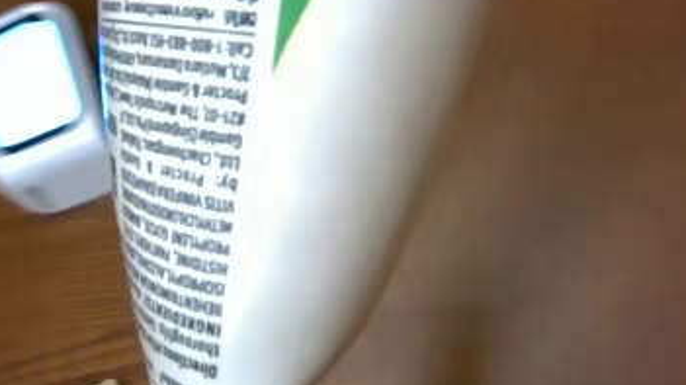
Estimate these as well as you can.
**Question:** the depth at the spot at (577, 122)?
a: 0.864 metres
b: 0.405 metres
**Answer:** b

**Question:** i need the depth for the spot at (65, 75)
a: 0.396 metres
b: 0.760 metres
c: 0.206 metres
d: 1.459 metres
**Answer:** a

**Question:** depth of the spot at (612, 104)
a: 0.041 metres
b: 0.189 metres
c: 0.088 metres
d: 0.404 metres
**Answer:** d

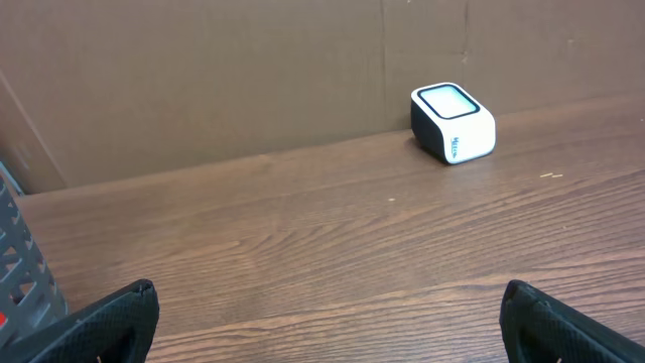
**Question:** the depth at the spot at (266, 289)?
a: 0.330 metres
b: 0.032 metres
c: 0.152 metres
d: 0.070 metres
**Answer:** a

**Question:** i need the depth for the spot at (320, 117)
a: 0.622 metres
b: 0.923 metres
**Answer:** a

**Question:** depth of the spot at (393, 124)
a: 0.379 metres
b: 0.635 metres
**Answer:** b

